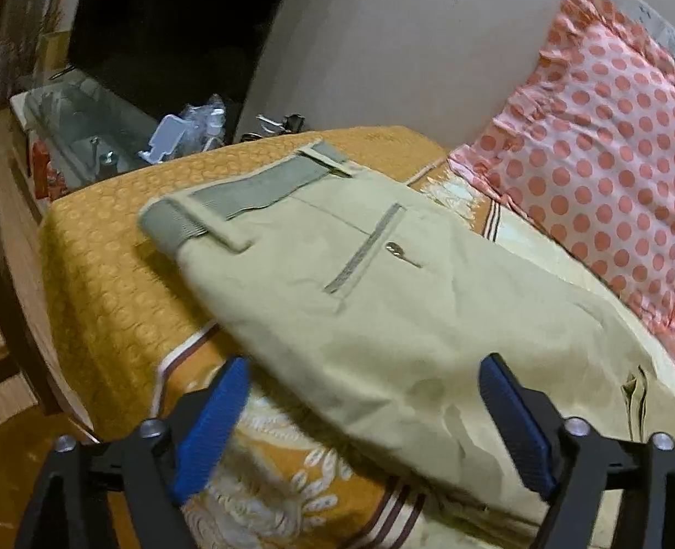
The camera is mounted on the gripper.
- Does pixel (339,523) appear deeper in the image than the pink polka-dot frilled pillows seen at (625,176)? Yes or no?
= no
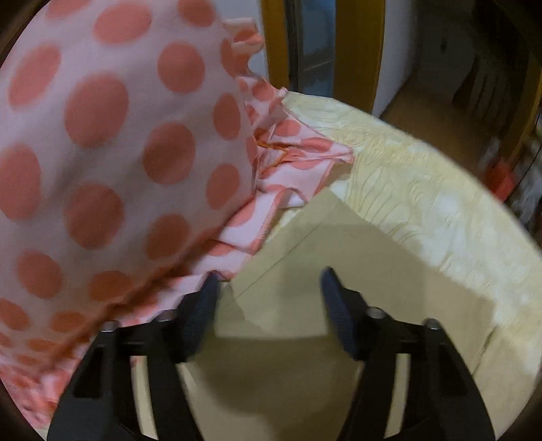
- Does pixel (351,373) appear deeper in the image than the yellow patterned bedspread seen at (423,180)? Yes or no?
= no
